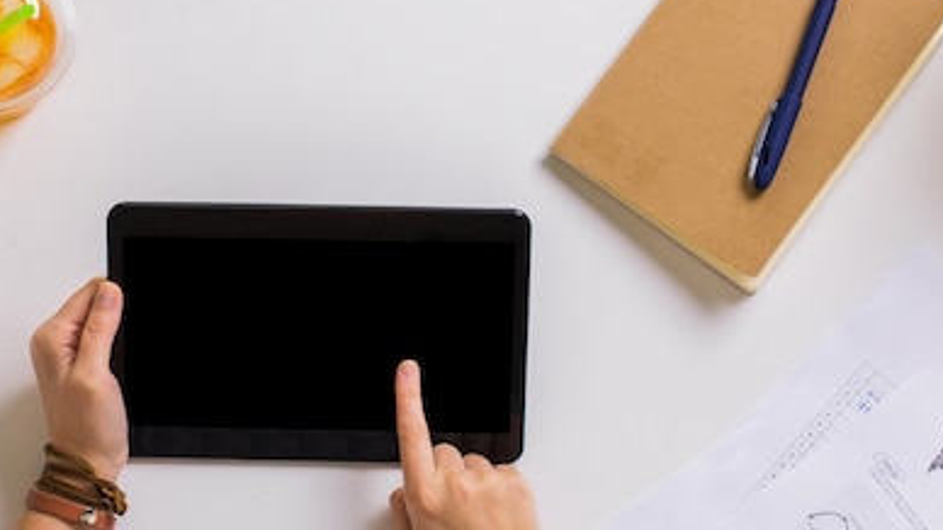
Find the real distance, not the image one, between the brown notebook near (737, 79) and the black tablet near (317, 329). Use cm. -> I get 27.7 cm.
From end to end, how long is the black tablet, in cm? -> Maybe 22.7 cm.
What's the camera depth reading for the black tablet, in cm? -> Roughly 117.5 cm from the viewpoint.
